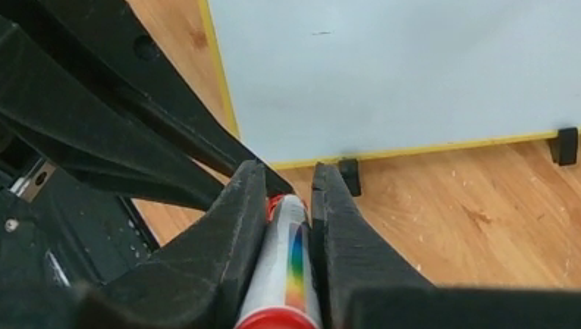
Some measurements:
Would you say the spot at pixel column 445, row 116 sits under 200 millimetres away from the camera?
no

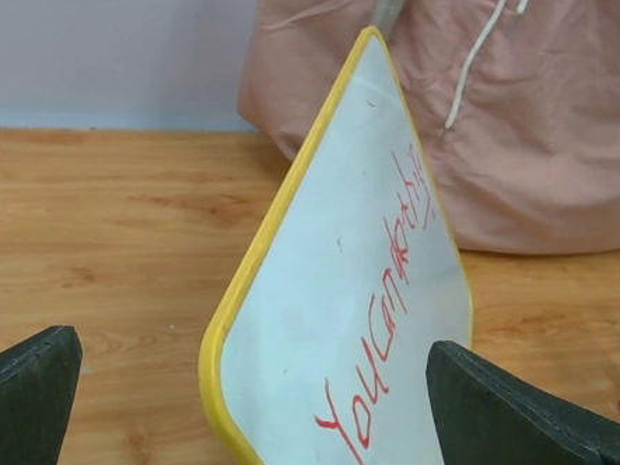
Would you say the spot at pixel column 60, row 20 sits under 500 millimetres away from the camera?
no

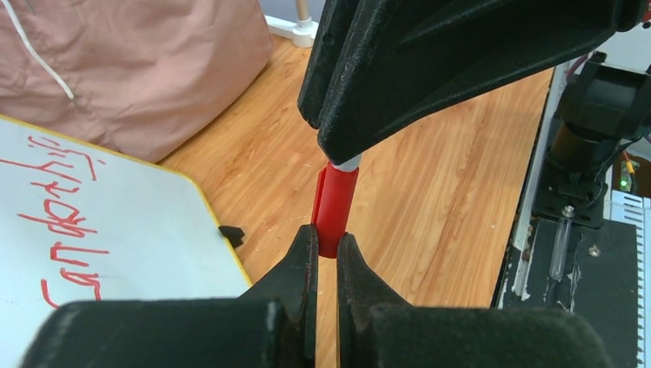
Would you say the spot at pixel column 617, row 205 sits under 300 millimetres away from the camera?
no

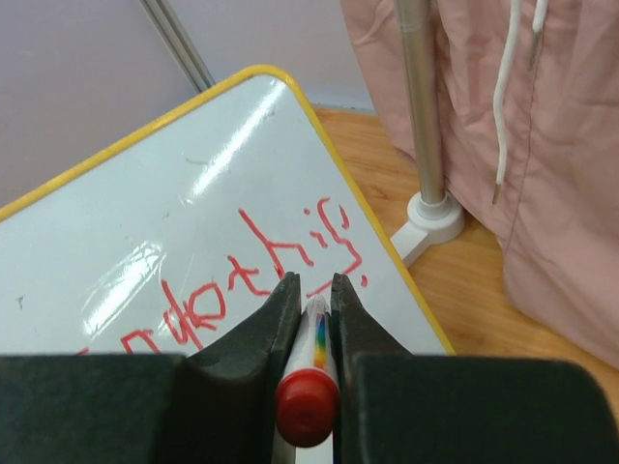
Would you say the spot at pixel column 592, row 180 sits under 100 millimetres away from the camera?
no

